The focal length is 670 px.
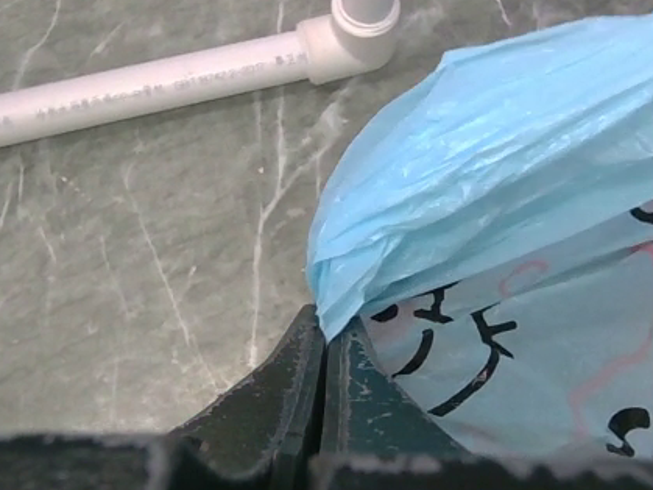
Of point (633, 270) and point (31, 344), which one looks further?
point (31, 344)

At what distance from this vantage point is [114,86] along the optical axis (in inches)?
13.25

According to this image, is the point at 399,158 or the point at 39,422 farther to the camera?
the point at 39,422

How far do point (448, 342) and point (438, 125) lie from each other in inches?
1.94

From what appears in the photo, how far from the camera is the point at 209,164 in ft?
1.17

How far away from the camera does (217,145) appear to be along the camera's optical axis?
359 mm

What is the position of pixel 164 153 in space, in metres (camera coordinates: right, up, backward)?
(-0.084, 0.048, -0.358)

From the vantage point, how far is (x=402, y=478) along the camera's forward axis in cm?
3.3

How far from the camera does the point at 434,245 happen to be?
12.8 cm

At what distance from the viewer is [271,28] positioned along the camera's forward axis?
375 millimetres

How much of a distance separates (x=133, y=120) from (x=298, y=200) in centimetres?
9.8

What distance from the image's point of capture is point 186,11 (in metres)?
0.38

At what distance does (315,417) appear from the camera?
0.09m

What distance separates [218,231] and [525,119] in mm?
242

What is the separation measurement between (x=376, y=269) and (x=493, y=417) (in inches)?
2.09

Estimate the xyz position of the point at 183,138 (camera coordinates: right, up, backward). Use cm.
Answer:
(-7.5, 5.6, -36.0)

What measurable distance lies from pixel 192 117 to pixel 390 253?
0.26m

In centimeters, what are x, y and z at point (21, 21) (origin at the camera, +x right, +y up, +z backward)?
(-16.7, 12.3, -37.7)

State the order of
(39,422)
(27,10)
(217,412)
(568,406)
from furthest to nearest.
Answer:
(27,10) → (39,422) → (568,406) → (217,412)

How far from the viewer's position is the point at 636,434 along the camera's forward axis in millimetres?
166

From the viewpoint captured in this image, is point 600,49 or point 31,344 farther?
point 31,344

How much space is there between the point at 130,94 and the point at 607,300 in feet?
0.84

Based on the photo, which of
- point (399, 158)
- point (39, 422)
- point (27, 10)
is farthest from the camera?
point (27, 10)
